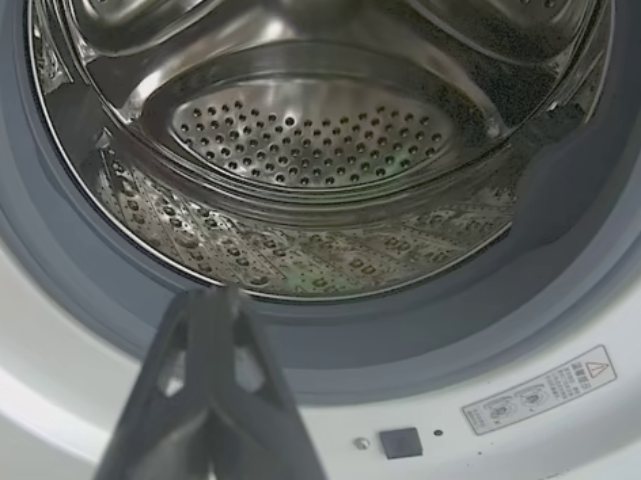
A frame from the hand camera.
In the depth comparison of the spot at pixel (196, 201) and the spot at pixel (48, 437), the closer one is the spot at pixel (48, 437).
Seen from the camera, the spot at pixel (572, 235) lies at a depth of 354 millimetres.
The drum seen at (308, 44) sits 664 millimetres from the camera.
Of the two, the spot at pixel (57, 221) and the spot at pixel (516, 69), the one nearest the camera is the spot at pixel (57, 221).
From the camera's viewpoint, the farther of the spot at pixel (7, 80) and the spot at pixel (124, 327) is the spot at pixel (124, 327).
